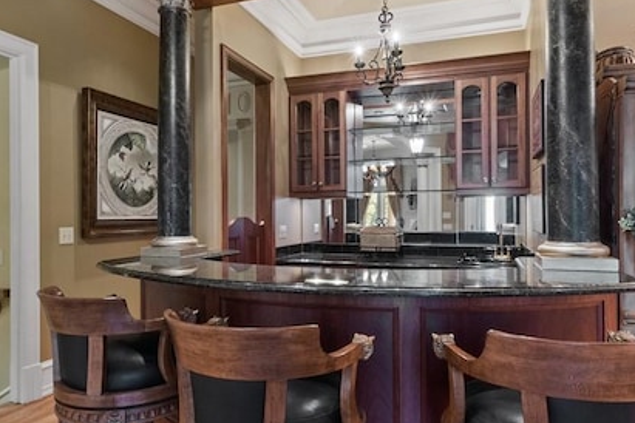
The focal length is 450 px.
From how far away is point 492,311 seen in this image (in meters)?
1.62

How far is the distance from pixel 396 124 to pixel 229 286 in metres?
3.50

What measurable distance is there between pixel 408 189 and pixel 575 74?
115 inches

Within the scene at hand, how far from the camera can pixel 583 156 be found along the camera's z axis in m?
1.80

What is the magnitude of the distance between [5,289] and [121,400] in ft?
7.51

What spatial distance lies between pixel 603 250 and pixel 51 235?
3.33 m

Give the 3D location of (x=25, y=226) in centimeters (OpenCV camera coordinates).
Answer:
(-195, 10, 302)

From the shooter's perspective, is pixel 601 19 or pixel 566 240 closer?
pixel 566 240

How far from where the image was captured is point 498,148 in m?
4.16

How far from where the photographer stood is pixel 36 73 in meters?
3.11

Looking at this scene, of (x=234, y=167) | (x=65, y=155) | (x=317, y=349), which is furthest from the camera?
(x=234, y=167)

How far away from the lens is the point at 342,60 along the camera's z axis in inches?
197

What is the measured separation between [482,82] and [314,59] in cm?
188

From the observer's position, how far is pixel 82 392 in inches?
62.3

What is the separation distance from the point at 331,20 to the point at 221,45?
1694mm

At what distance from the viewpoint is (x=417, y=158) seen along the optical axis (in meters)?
4.68

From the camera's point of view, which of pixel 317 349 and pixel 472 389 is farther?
pixel 472 389

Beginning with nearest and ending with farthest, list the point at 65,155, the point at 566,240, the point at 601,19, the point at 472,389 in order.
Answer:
the point at 472,389
the point at 566,240
the point at 65,155
the point at 601,19

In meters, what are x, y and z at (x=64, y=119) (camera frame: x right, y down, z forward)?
(-1.85, -0.67, 3.32)

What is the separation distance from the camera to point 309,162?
15.7 feet

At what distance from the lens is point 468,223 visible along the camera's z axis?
451 centimetres

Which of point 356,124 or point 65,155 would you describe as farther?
point 356,124

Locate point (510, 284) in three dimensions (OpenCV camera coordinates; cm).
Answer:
(66, 25, 154)
